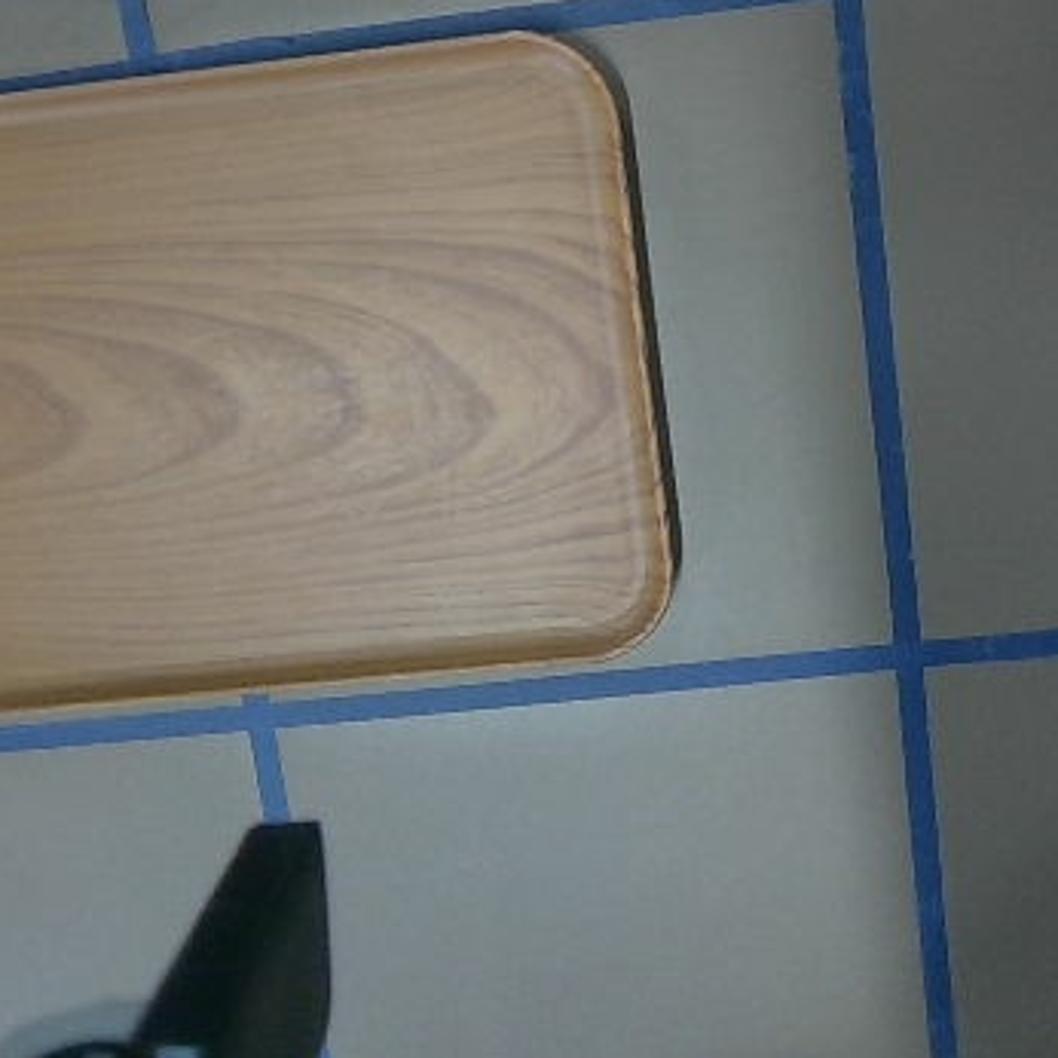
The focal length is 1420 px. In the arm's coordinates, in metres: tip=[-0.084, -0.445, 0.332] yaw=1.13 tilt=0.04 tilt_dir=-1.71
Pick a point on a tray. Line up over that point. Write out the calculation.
Tray: pixel (236, 374)
Spot straight below the gripper: (720, 385)
Offset right in the image ≈ -0.173 m
Offset up in the image ≈ 0.006 m
Image right, in the arm's axes = (cos(yaw), sin(yaw)) = (cos(1.13), sin(1.13)) = (0.427, 0.904)
Image up, in the arm's axes = (-sin(yaw), cos(yaw)) = (-0.904, 0.427)
Move = offset right · image right + offset up · image up = -0.173 · (0.427, 0.904) + 0.006 · (-0.904, 0.427) = (-0.079, -0.154) m
Goal = tip + move = (-0.084, -0.445) + (-0.079, -0.154) = (-0.163, -0.599) m
Length of the move = √((-0.079)² + (-0.154)²) = 0.173 m
Already lined up (within 0.02 m)? 0.173 ≥ 0.02, so no
